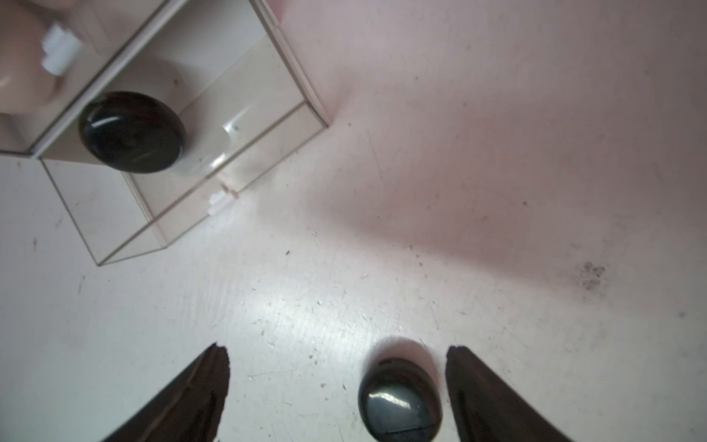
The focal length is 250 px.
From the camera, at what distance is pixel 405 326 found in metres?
0.15

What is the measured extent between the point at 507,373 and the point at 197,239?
0.22 meters

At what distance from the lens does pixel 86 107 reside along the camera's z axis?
0.13 metres

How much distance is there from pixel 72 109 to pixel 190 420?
0.16 m

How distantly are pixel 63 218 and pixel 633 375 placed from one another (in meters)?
0.40

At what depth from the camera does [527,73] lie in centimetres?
13.1

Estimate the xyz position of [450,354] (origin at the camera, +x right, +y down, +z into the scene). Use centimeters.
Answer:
(4.1, 4.8, 9.5)

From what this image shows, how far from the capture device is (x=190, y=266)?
182 millimetres

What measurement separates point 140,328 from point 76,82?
164 mm

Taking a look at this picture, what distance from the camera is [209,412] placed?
0.274 ft

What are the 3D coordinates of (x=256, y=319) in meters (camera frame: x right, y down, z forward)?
(-0.061, 0.065, 0.175)

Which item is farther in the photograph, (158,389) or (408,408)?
(158,389)

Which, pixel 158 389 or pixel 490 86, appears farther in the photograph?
pixel 158 389

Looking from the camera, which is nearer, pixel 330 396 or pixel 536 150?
pixel 536 150

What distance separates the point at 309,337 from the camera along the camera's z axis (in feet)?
0.55

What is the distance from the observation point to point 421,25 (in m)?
0.14

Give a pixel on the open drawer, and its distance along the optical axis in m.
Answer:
(275, 140), 0.160 m

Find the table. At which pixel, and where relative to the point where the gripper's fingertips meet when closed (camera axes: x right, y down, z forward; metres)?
(498, 153), offset (0.085, -0.085, 0.042)

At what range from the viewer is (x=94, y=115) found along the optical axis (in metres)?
0.13
